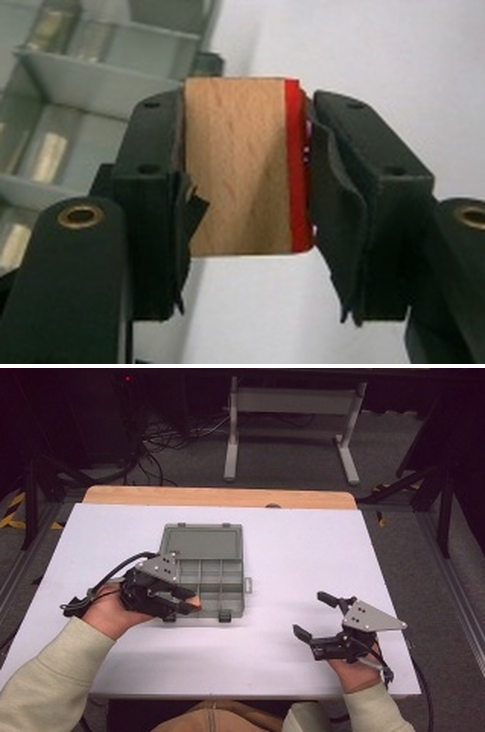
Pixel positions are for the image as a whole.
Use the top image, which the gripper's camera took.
What's the camera's distance to the small wooden block near (239, 165), in cm?
Answer: 9.3
Quick sanity check: pixel (107, 141) more than 9 centimeters out from the camera? True or false?
Answer: True.
Estimate how far from the lens pixel (387, 196) is. I need it in cm.
Answer: 7.3
What depth would a depth sensor at the camera report for pixel (116, 131), in cm?
Answer: 22.0
What's the length of the vector from the small wooden block near (239, 165) to pixel (116, 131), in cm?
Answer: 13.9
